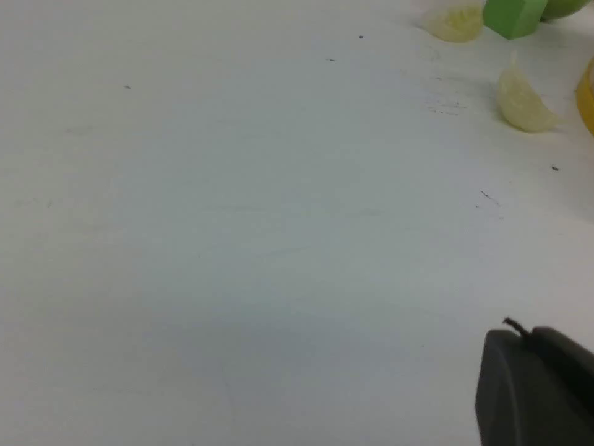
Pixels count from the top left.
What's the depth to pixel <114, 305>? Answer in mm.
227 millimeters.

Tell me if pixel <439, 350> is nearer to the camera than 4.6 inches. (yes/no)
No

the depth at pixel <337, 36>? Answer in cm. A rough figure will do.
42 centimeters, roughly.

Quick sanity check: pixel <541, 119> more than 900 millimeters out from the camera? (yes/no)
No

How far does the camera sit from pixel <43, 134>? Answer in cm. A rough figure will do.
Roughly 29 centimeters from the viewpoint.

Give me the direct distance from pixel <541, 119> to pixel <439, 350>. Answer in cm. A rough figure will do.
About 20 centimeters apart.

